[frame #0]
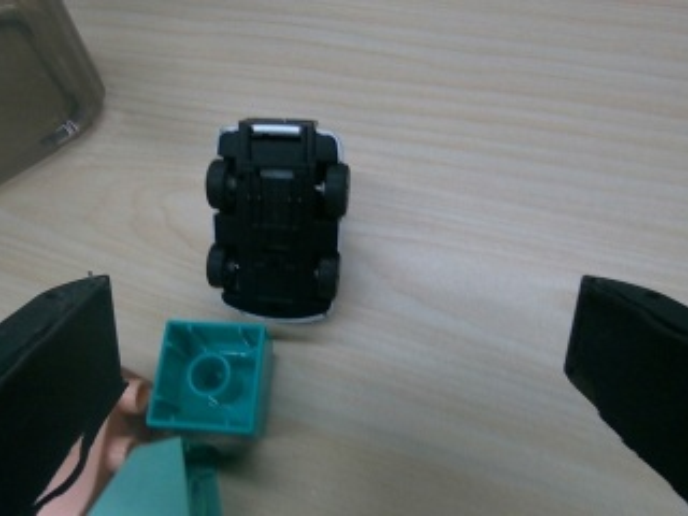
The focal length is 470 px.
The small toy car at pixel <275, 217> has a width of 1.6 inches.
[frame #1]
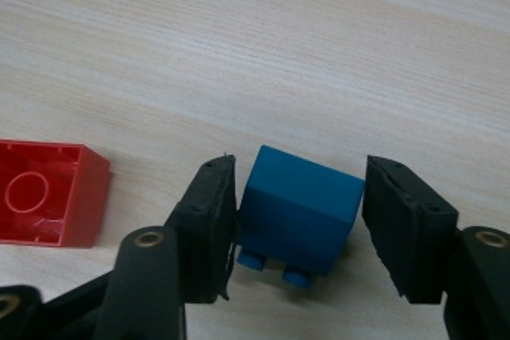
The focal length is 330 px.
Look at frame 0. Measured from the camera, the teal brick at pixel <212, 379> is 5.7 inches away.
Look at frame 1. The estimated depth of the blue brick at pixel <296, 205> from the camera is 3.4 inches.
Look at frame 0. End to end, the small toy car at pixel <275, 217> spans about 2.5 inches.
